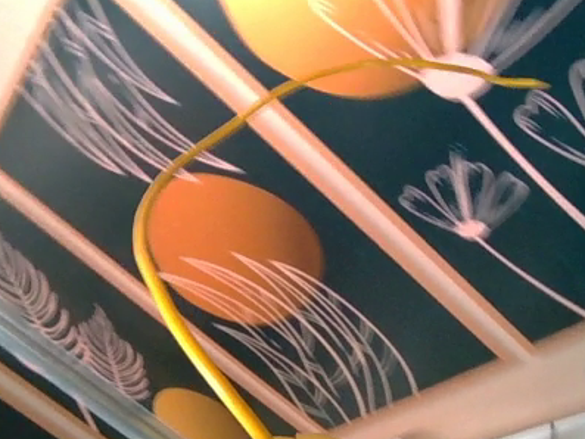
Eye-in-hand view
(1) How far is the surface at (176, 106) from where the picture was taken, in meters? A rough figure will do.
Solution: That's 0.61m.
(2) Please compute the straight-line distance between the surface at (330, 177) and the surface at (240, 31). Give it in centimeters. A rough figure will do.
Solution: My estimate is 17cm.
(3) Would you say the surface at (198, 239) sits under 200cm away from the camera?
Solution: Yes
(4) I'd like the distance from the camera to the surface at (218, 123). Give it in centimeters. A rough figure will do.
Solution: 61cm.
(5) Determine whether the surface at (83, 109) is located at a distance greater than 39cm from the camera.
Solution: Yes
